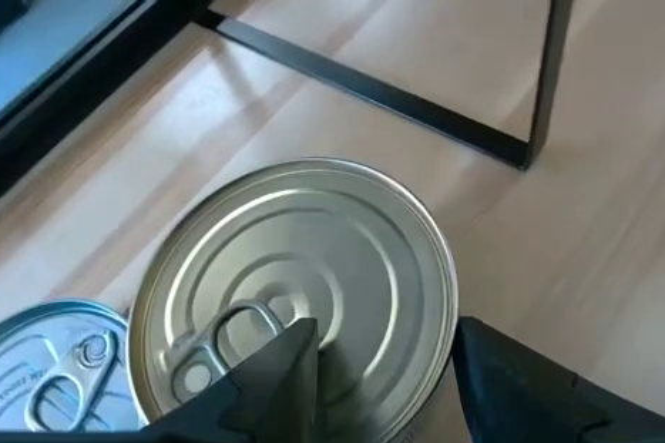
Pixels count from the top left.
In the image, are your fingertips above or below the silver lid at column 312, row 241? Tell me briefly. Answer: In the image, the fingertips are below the silver lid at column 312, row 241.
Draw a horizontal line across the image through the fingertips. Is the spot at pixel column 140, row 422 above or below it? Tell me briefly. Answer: The spot at pixel column 140, row 422 appears below the fingertips in the image.
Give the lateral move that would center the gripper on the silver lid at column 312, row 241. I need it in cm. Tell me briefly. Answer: Roughly 2.0 centimeters left for the silver lid at column 312, row 241.
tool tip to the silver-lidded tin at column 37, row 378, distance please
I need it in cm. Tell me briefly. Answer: The gap is 11.0 centimeters.
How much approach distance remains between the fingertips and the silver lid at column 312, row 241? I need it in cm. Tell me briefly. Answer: Approximately 2.2 centimeters.
